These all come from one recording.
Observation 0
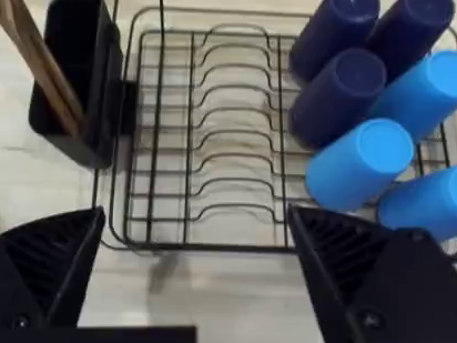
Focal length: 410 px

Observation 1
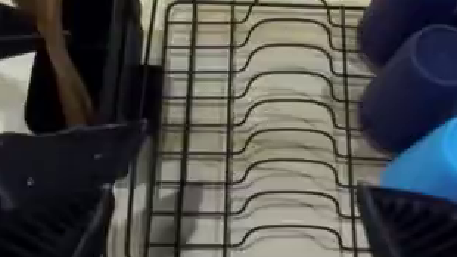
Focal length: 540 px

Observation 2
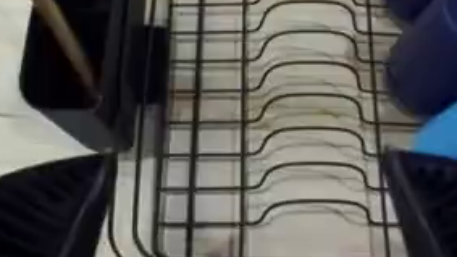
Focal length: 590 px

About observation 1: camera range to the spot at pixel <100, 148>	31.4 cm
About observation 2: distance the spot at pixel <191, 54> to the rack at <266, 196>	13.9 cm
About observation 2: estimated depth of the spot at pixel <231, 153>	48.1 cm
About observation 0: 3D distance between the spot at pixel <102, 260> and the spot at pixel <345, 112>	29.3 cm
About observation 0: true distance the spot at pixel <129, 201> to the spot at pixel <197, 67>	19.1 cm
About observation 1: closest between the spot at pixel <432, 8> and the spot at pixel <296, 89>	the spot at pixel <432, 8>
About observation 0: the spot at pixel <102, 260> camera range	42.8 cm
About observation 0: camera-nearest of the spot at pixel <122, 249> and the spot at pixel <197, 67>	the spot at pixel <122, 249>
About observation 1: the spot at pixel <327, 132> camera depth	50.2 cm
